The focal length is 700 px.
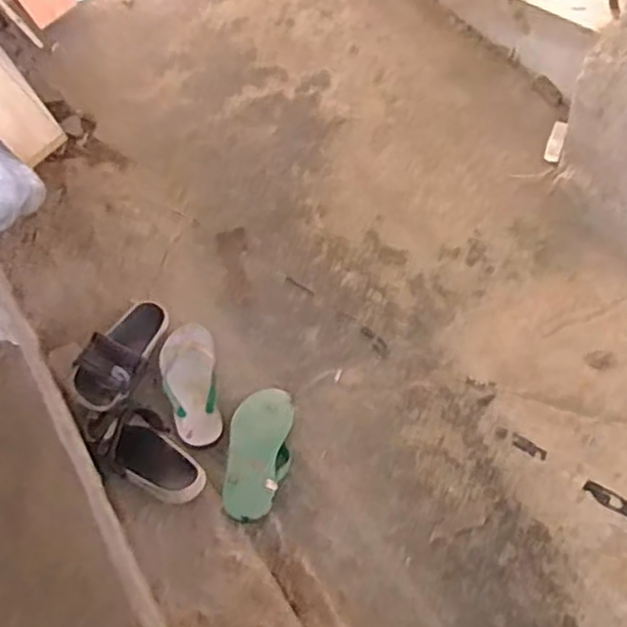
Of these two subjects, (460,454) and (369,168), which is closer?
(460,454)

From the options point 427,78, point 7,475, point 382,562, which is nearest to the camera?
point 7,475

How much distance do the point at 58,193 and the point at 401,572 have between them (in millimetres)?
1072

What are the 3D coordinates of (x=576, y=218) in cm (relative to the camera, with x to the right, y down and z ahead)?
(54.9, -20.0, 147.0)

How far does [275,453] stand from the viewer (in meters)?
1.160

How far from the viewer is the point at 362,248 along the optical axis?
1458 mm

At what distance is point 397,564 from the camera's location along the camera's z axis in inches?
42.46

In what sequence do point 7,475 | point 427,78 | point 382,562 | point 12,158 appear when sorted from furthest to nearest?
point 427,78 > point 12,158 > point 382,562 > point 7,475

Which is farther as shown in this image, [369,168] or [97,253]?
[369,168]

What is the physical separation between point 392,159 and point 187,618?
1.076m

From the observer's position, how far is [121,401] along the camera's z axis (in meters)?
1.210

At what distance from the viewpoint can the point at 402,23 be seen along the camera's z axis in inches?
75.37

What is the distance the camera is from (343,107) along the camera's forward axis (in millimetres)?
1731

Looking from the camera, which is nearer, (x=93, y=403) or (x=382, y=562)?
(x=382, y=562)

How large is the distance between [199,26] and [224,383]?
3.807ft

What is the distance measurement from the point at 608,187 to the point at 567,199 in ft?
0.318

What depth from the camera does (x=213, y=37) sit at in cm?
191.5

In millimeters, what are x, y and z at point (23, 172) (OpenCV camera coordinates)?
(-597, -290, 1433)

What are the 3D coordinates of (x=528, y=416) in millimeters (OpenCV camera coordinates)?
(371, 177, 1213)

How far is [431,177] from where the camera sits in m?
1.585

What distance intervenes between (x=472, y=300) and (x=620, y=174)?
0.380 m

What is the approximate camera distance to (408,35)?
1.889m

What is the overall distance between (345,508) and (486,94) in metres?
1.103
